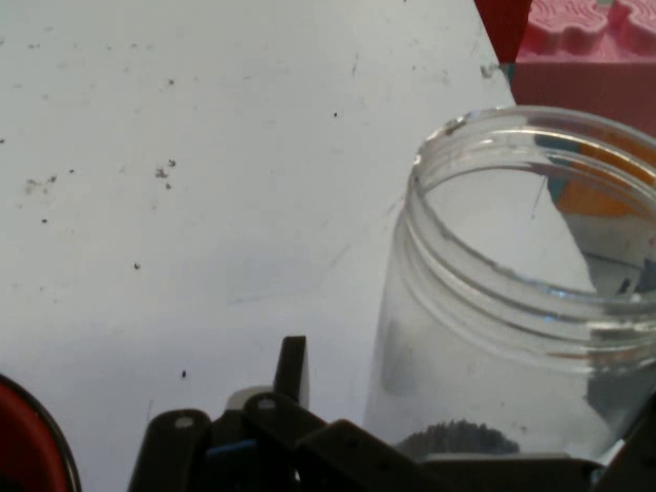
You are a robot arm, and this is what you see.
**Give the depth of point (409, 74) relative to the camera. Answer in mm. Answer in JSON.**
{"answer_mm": 467}

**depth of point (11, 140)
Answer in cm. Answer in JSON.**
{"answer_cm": 41}

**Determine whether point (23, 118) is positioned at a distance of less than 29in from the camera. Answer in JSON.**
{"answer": true}

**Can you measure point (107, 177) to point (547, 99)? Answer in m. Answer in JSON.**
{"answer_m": 0.71}

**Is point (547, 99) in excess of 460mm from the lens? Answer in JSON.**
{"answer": true}

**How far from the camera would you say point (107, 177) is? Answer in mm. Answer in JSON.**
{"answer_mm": 389}

